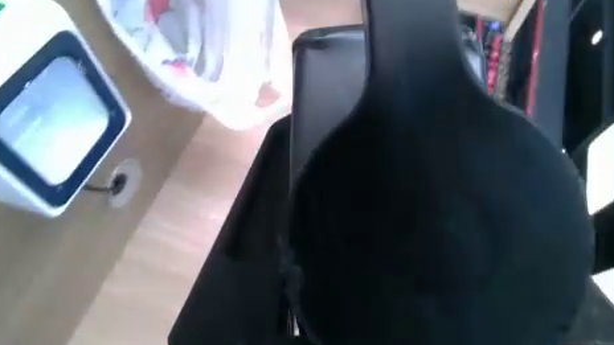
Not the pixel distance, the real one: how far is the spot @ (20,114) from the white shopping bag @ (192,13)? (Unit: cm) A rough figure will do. Roughly 27 cm.
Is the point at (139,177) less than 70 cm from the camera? Yes.
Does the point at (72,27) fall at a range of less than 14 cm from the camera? No.
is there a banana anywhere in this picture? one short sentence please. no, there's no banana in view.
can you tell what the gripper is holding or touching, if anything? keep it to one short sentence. it's not clear, since a big dark rounded shape blocks most of the view and no grip on anything can be made out.
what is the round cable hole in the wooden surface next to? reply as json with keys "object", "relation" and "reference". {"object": "round cable hole", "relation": "next to", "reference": "white device with a dark-framed screen"}
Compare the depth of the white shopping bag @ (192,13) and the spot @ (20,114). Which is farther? The white shopping bag.
